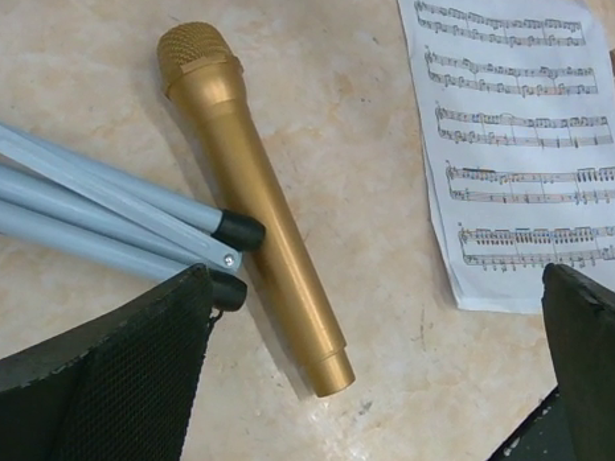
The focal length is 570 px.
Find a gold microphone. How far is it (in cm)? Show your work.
Pixel: (203, 71)
Edge pixels: (178, 27), (351, 382)
Span in the image = √((351 - 178)² + (382 - 27)²) = 395 px
Actual span ≈ 22.9 cm
Distance = focal length · actual span / span in the image = 570 · 22.9 / 395 = 33.0 cm
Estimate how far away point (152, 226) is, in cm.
28.3
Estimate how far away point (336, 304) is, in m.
0.366
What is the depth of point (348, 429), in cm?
34.1
